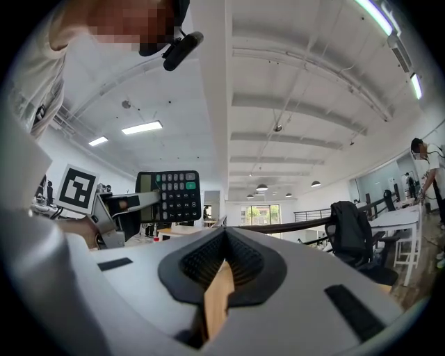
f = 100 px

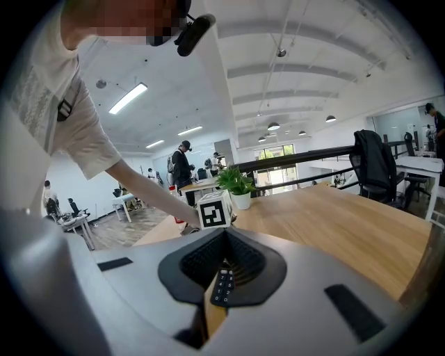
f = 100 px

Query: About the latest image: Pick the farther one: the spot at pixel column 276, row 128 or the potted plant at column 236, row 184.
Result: the spot at pixel column 276, row 128
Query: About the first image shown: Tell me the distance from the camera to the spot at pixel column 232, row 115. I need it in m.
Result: 2.82 meters
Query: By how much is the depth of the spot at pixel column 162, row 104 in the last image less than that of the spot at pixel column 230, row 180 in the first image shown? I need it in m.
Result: 3.67 meters
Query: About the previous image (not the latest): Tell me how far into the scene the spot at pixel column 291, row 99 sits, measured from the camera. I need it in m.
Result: 2.03 meters
